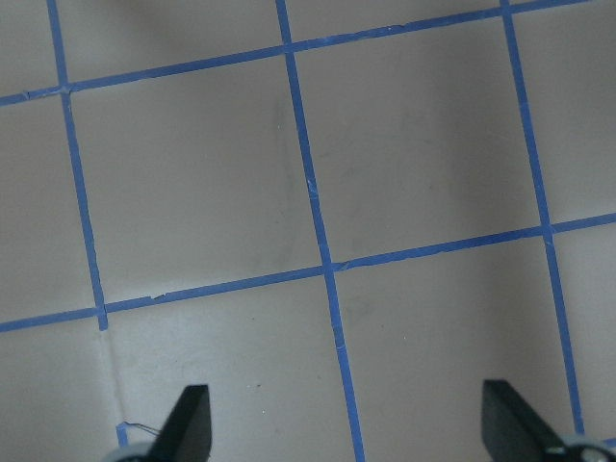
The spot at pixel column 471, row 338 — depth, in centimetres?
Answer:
48.2 centimeters
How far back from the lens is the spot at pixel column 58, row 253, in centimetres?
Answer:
47.5 centimeters
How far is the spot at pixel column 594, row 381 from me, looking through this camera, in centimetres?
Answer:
48.4 centimeters
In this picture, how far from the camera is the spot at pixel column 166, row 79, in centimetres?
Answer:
47.1 centimeters
